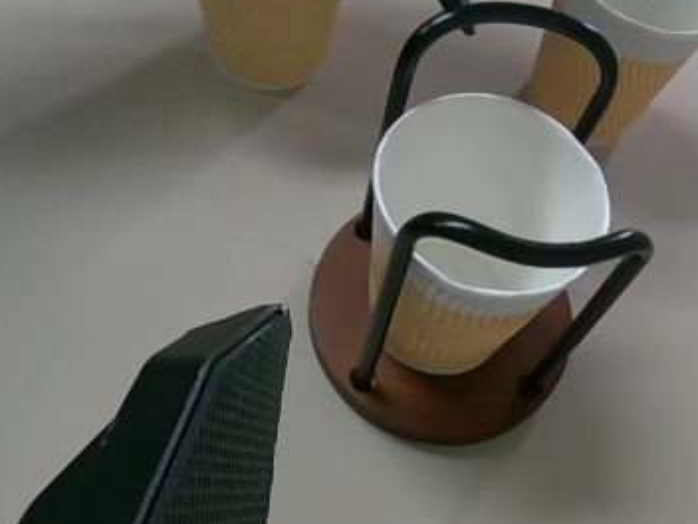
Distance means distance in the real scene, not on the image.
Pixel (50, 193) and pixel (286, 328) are 9.4 inches apart.
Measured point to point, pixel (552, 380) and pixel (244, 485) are 8.8 inches apart.
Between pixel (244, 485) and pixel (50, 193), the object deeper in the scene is pixel (50, 193).
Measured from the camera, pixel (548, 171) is 9.9 inches away.
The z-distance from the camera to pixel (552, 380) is 11.3 inches.
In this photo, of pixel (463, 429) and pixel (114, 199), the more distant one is pixel (114, 199).
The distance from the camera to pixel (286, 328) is 4.1 inches.
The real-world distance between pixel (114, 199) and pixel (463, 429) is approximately 6.4 inches.
